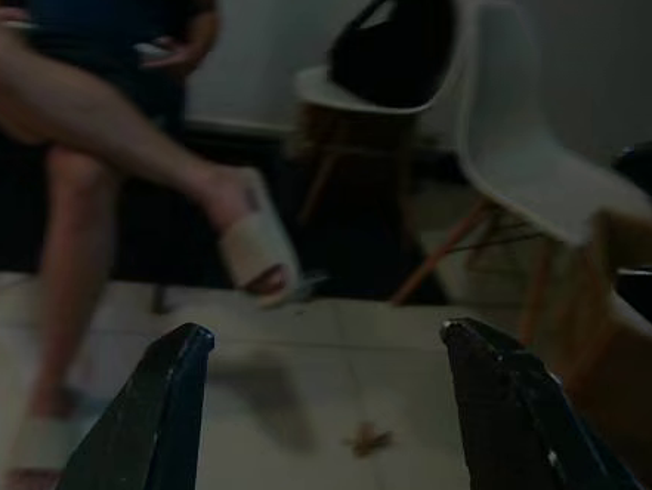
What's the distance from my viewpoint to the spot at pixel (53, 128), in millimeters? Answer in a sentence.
The z-distance from the camera to the spot at pixel (53, 128) is 871 mm.

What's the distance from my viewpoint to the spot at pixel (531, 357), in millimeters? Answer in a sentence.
The z-distance from the camera to the spot at pixel (531, 357) is 90 mm.

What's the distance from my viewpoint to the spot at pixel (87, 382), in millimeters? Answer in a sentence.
The z-distance from the camera to the spot at pixel (87, 382) is 1087 mm.

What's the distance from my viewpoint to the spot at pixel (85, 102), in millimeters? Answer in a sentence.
The z-distance from the camera to the spot at pixel (85, 102) is 873 mm.

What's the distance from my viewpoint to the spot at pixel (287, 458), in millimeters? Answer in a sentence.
The z-distance from the camera to the spot at pixel (287, 458) is 1053 mm.

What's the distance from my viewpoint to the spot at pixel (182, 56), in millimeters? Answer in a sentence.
The z-distance from the camera to the spot at pixel (182, 56) is 1177 mm.

